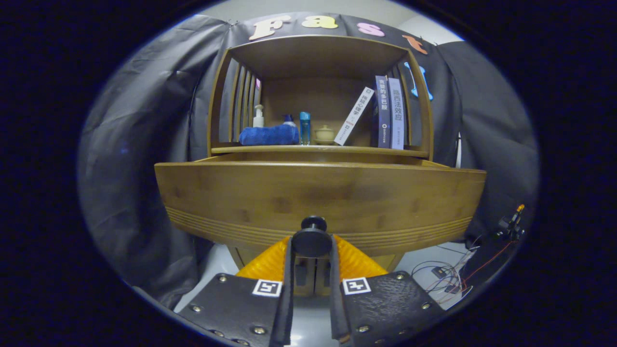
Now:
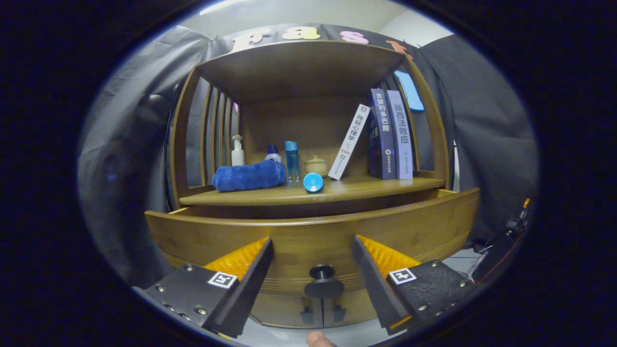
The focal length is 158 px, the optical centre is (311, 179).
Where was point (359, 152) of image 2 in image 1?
[364, 127]
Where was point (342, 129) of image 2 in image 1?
[349, 106]
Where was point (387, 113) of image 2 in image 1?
[386, 95]
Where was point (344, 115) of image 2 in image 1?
[352, 95]
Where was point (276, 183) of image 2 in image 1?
[291, 142]
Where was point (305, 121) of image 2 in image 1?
[319, 98]
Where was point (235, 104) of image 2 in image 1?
[258, 80]
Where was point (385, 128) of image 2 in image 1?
[384, 107]
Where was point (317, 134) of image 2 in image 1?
[329, 109]
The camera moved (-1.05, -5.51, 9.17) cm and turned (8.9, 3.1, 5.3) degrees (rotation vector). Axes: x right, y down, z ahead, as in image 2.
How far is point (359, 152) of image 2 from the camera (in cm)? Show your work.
Match in image 1: (364, 127)
Lens distortion: too large to triangulate
Depth by eye ≈ 56.3 cm
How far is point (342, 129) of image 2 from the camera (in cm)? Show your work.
Match in image 1: (349, 106)
Lens distortion: too large to triangulate
Depth by eye ≈ 56.8 cm
